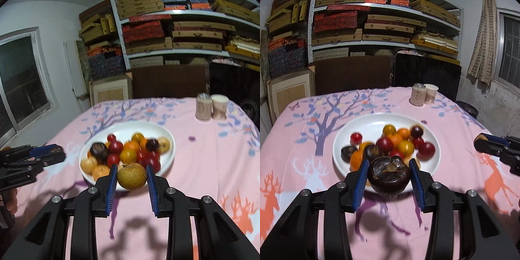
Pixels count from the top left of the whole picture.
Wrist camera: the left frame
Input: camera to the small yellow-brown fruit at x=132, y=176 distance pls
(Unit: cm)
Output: 10.7 cm
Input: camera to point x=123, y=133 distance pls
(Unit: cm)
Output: 41.2 cm
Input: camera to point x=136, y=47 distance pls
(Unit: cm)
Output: 115.5 cm
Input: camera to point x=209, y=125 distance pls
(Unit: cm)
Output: 37.5 cm
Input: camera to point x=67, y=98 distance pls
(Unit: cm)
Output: 140.3 cm
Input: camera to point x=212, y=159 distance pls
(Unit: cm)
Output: 25.0 cm
